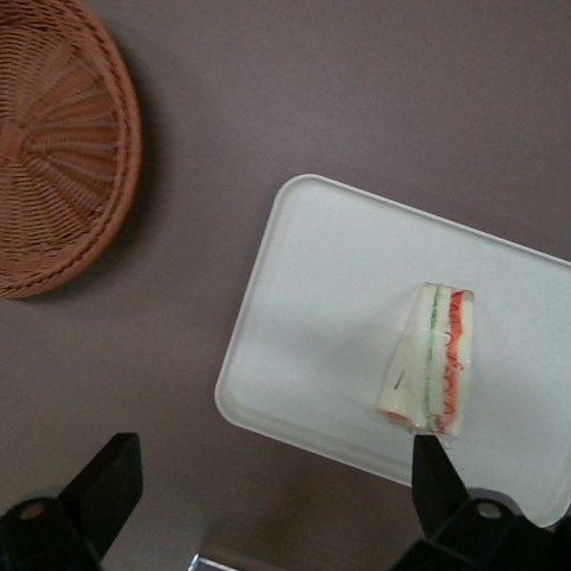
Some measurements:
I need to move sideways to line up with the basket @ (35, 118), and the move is 10.1 inches left.
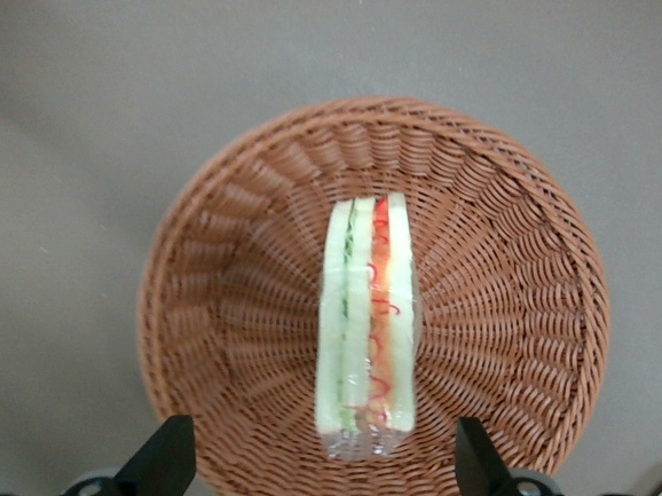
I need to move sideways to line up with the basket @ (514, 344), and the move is 4.8 inches right.
